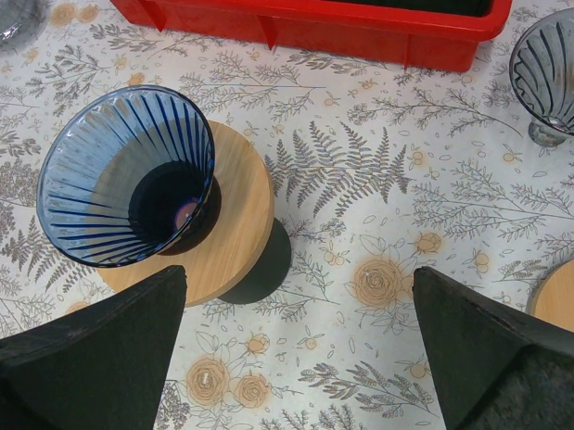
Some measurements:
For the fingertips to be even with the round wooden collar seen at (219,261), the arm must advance 4.8 cm.
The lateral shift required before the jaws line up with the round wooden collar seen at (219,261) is 4.5 cm left.
